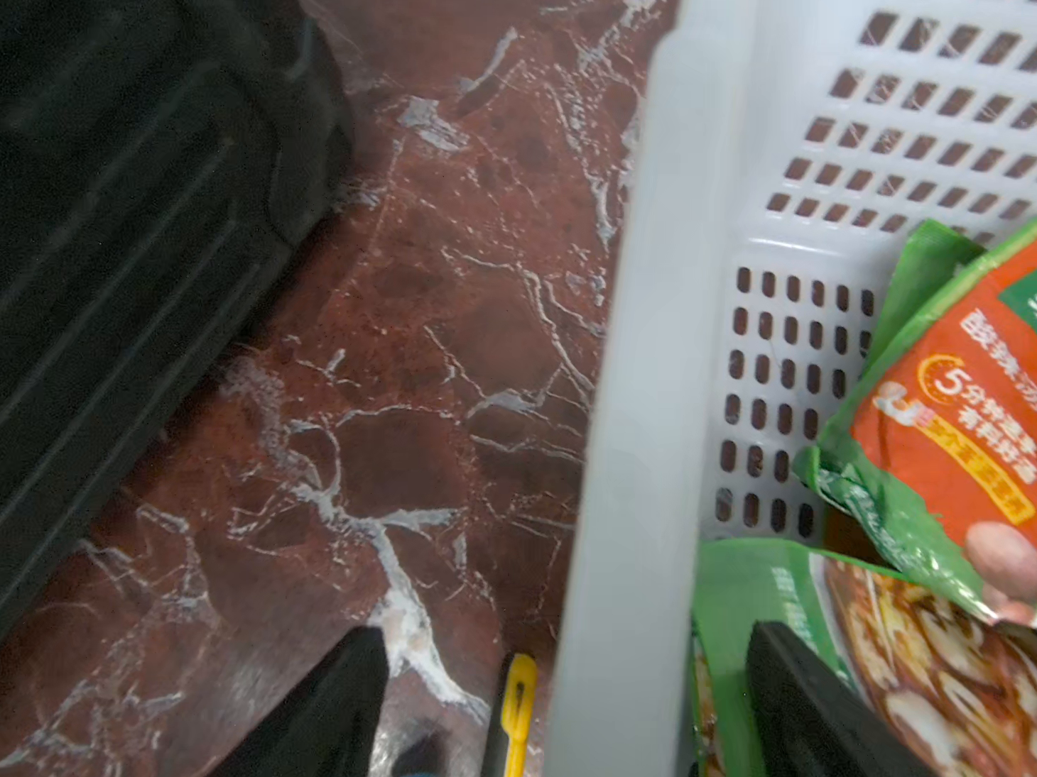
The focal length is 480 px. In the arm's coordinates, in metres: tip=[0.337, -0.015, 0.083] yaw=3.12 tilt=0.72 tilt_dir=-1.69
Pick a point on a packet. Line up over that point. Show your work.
Packet: pixel (1023, 453)
Where the gripper would land: (566, 642)
Error right in the image ≈ 0.124 m
Error up in the image ≈ 0.037 m
Image right, in the arm's axes = (cos(yaw), sin(yaw)) = (cos(3.12), sin(3.12)) = (-1.000, 0.022)
Image up, in the arm's axes = (-sin(yaw), cos(yaw)) = (-0.022, -1.000)
Move = error right × image right + error up × image up = 0.124 × (-1.000, 0.022) + 0.037 × (-0.022, -1.000) = (-0.125, -0.034) m
Goal = tip + move = (0.337, -0.015) + (-0.125, -0.034) = (0.212, -0.049) m
Distance to move = √((-0.125)² + (-0.034)²) = 0.130 m
Lined up already (within 0.02 m)? 0.130 ≥ 0.02, so no
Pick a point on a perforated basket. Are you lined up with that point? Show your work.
Perforated basket: pixel (872, 92)
Where the gripper would land: (566, 642)
Error right in the image ≈ 0.085 m
Error up in the image ≈ 0.128 m
Image right, in the arm's axes = (cos(yaw), sin(yaw)) = (cos(3.12), sin(3.12)) = (-1.000, 0.022)
Image up, in the arm's axes = (-sin(yaw), cos(yaw)) = (-0.022, -1.000)
Move = error right × image right + error up × image up = 0.085 × (-1.000, 0.022) + 0.128 × (-0.022, -1.000) = (-0.088, -0.126) m
Goal = tip + move = (0.337, -0.015) + (-0.088, -0.126) = (0.249, -0.141) m
Distance to move = √((-0.088)² + (-0.126)²) = 0.154 m
Lined up (within 0.02 m)? 0.154 ≥ 0.02, so no
